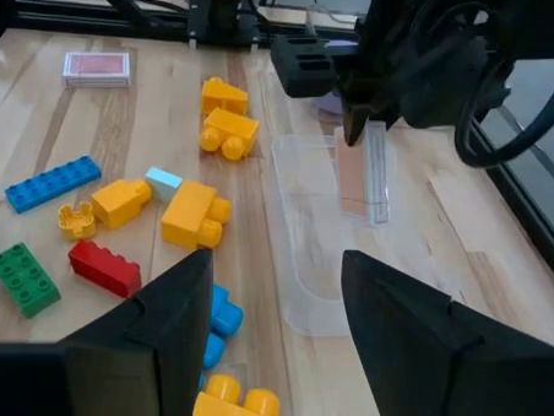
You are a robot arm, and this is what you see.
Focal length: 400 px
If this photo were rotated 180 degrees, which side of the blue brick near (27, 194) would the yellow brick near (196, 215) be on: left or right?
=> left
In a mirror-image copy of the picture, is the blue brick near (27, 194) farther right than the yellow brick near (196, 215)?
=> yes
